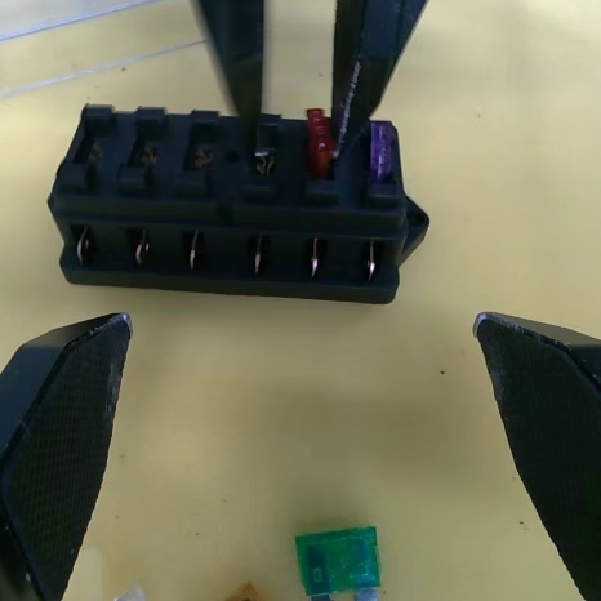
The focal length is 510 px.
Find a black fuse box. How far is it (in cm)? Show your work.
Pixel: (230, 201)
Edges: (52, 192), (425, 215)
Span in the image = sqrt((425 - 52)^2 + (215 - 192)^2) = 374 px
True span: about 9.8 cm
Distance from the camera = focal length * true span / span in the image = 510 * 9.8 / 374 = 13.4 cm
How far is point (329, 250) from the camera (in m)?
0.127
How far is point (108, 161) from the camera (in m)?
0.132
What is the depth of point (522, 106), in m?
0.166
